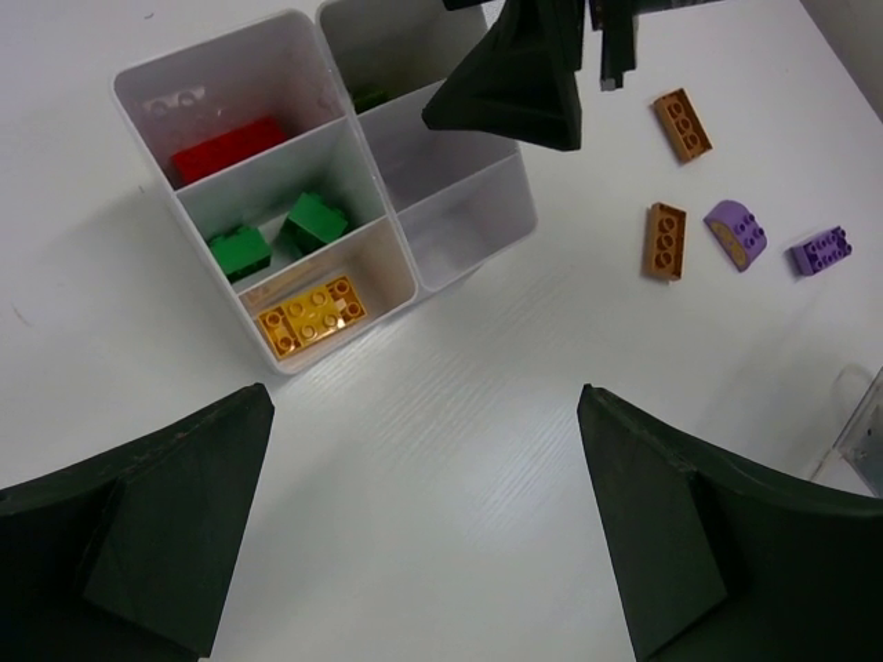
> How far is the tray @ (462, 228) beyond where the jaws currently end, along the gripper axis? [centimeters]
24.3 cm
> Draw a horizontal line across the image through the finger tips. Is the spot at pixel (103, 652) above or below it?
Below
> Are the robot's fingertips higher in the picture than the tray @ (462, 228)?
No
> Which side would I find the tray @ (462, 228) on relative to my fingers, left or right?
Right
